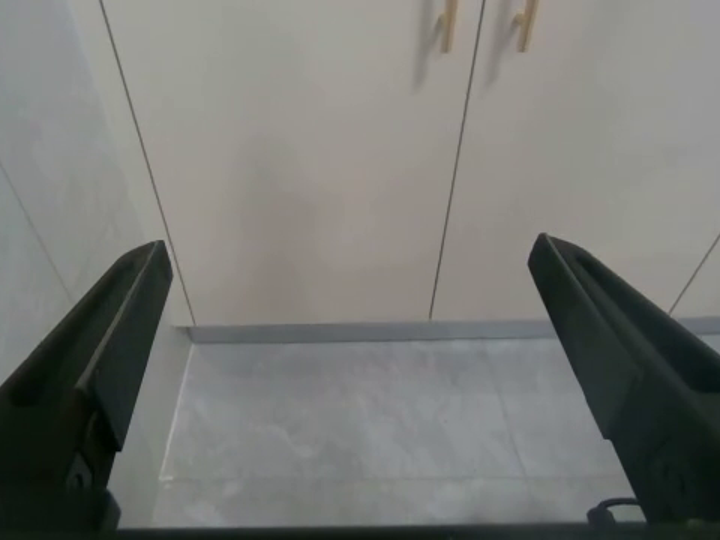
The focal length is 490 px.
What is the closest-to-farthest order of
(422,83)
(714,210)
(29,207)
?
(29,207) → (422,83) → (714,210)

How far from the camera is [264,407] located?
2.559ft

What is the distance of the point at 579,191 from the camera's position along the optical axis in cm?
64.7

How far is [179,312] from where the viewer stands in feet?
2.347

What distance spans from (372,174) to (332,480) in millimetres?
444

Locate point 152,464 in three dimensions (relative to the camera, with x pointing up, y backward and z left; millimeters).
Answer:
(-278, -671, 297)

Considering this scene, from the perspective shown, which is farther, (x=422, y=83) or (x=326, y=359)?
(x=326, y=359)

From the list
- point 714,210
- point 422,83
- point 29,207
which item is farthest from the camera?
point 714,210

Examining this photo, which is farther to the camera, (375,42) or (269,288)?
(269,288)

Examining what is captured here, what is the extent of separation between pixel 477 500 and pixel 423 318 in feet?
0.889

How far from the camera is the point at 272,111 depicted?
531 mm

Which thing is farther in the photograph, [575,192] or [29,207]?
[575,192]

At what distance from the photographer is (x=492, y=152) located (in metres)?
0.593

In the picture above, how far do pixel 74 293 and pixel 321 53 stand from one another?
348mm

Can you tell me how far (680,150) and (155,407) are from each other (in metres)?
0.770

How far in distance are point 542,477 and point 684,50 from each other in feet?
1.888

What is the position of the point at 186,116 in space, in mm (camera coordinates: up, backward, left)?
(170, -525, 191)

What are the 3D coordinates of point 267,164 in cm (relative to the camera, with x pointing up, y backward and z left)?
(12.5, -57.1, 11.0)

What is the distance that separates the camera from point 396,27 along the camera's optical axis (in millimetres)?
488

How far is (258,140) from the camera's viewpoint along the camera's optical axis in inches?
21.73

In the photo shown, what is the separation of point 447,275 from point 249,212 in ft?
0.970

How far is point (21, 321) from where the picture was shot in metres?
0.378

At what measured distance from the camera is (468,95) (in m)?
0.543
